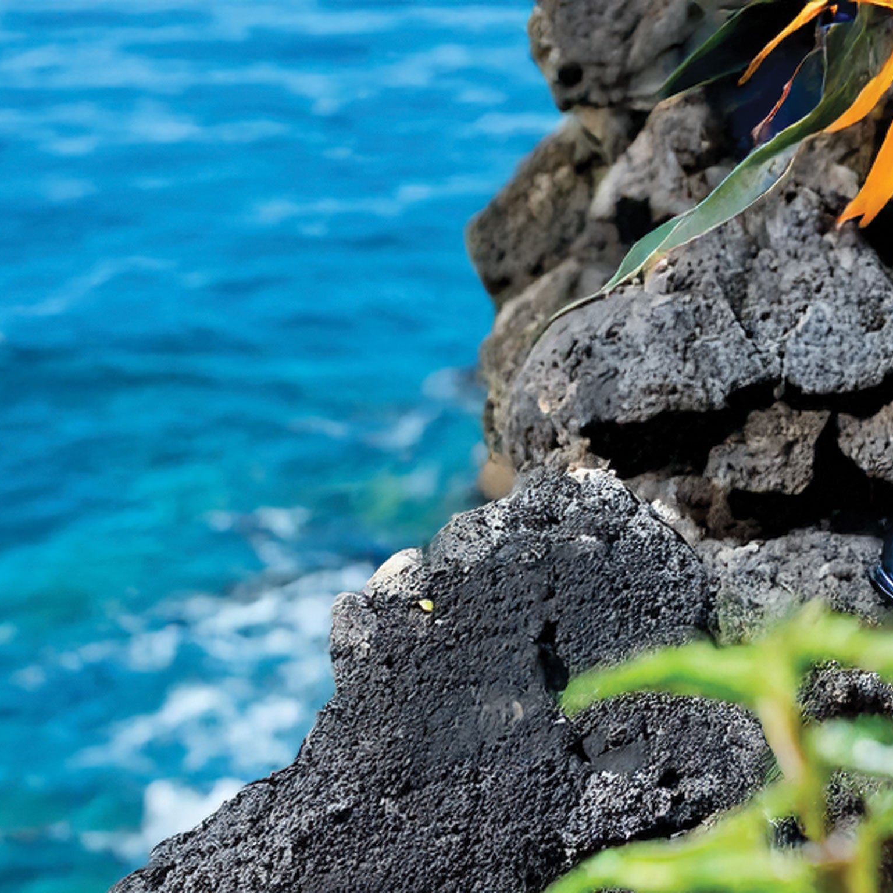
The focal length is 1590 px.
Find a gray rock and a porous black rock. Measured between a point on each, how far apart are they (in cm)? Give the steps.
Gray rock: at (626, 369), depth ≈ 40.7 cm
Porous black rock: at (796, 579), depth ≈ 38.4 cm
Gap in the image plane ≈ 6.5 cm
Depth gap = 40.7 − 38.4 = 2.3 cm
Straight-line distance = √(gap in the image plane² + depth gap²) = √(6.5² + 2.3²) = 6.9 cm
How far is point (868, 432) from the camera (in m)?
0.404
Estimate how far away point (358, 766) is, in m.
0.340
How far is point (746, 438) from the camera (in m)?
0.406
